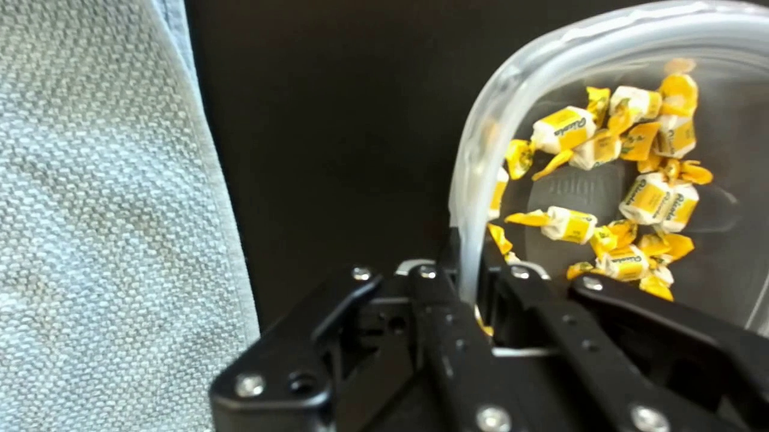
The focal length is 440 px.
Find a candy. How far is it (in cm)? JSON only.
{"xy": [567, 225], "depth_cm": 20.5}
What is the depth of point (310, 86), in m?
0.199
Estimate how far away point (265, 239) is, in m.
0.218
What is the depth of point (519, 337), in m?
0.114
